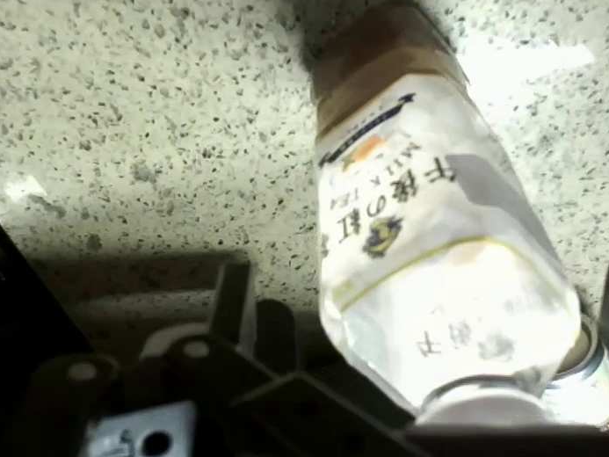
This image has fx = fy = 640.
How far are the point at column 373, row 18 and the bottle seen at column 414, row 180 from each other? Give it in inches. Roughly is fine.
~5in
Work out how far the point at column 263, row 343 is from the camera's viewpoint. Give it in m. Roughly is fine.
~0.32m
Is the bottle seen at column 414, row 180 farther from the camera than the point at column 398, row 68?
no
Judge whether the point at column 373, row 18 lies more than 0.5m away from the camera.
no
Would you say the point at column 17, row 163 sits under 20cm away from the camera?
no
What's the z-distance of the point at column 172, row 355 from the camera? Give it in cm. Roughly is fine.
~11cm
